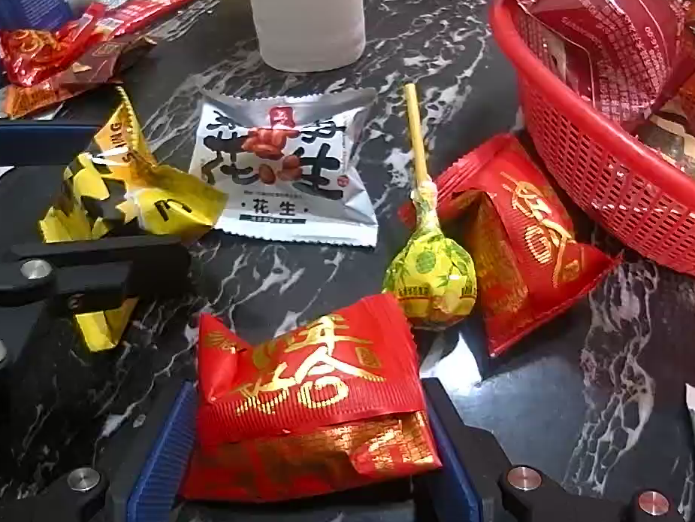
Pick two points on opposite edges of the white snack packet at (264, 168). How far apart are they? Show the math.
Real size ~ 5.8 cm
Edges: (190, 169), (355, 168)
Size in the image = sqrt((355 - 190)**2 + (169 - 168)**2) = 165 px
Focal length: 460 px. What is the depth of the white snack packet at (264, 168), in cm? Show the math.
Depth = focal length * real size / size in the image = 460 * 5.8 / 165 = 16.2 cm
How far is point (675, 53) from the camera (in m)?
0.12
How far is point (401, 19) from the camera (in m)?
0.26
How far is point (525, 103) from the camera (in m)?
0.15
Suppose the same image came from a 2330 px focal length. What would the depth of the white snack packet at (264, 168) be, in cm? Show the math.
Depth = focal length * real size / size in the image = 2330 * 5.8 / 165 = 81.9 cm
